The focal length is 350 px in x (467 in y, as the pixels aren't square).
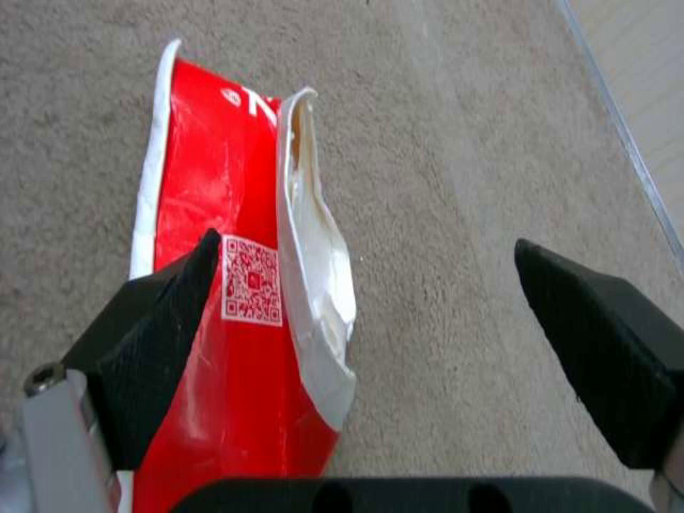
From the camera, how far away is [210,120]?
16.3cm

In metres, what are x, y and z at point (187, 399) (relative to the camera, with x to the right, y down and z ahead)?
(-0.056, 0.038, 0.125)

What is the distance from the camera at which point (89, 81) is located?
158mm

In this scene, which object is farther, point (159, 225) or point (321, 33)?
point (321, 33)

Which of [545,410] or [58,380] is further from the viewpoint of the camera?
[545,410]

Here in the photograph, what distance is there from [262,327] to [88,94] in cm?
11.3

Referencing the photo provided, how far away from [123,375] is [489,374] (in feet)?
0.774

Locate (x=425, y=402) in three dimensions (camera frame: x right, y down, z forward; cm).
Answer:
(5.0, 6.7, 21.4)

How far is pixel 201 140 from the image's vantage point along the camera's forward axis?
0.518 ft

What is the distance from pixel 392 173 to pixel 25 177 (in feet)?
0.668

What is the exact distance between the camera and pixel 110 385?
6.9 centimetres

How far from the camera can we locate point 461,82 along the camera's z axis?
0.345 m

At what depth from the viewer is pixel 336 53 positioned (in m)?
0.262

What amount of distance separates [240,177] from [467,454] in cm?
18.3

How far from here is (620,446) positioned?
0.259ft

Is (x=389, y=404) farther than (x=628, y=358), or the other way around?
(x=389, y=404)

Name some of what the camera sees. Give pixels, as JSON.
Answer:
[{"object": "red-white packet", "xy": [214, 300]}]

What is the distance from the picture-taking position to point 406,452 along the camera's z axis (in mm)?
197
